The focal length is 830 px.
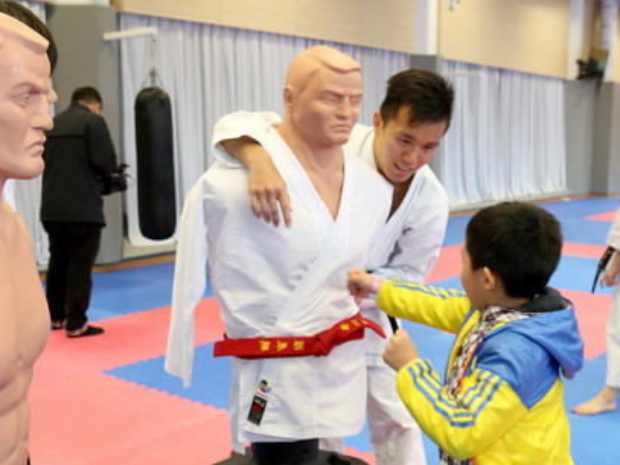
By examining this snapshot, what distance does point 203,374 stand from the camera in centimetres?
432

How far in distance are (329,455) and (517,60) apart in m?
12.0

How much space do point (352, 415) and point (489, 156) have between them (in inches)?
459

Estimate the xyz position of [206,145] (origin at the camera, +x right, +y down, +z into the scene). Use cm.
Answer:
(-103, -87, 836)

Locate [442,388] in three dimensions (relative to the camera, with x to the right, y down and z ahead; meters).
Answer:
(0.25, 0.29, 1.53)

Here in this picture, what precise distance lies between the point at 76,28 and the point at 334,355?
223 inches

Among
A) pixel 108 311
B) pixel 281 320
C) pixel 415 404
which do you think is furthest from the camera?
pixel 108 311

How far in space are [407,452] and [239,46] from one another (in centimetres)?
670

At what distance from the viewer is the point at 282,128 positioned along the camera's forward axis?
1.96m

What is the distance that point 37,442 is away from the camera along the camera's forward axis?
3.36 meters

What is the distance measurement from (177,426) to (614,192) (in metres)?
14.1

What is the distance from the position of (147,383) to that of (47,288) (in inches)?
52.6

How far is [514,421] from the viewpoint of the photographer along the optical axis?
58.7 inches

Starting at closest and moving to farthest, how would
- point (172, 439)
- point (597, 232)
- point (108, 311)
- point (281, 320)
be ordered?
point (281, 320)
point (172, 439)
point (108, 311)
point (597, 232)

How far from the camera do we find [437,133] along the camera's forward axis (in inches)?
83.5

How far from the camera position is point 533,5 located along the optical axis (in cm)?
1351

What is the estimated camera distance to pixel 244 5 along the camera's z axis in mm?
8269

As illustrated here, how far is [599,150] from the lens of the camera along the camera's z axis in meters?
15.5

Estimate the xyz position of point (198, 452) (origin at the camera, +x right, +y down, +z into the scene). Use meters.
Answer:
(-0.44, 0.87, 3.28)

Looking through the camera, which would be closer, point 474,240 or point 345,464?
point 474,240

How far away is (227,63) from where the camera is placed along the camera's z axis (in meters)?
8.40

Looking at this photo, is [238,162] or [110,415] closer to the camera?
[238,162]

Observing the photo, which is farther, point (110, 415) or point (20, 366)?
point (110, 415)
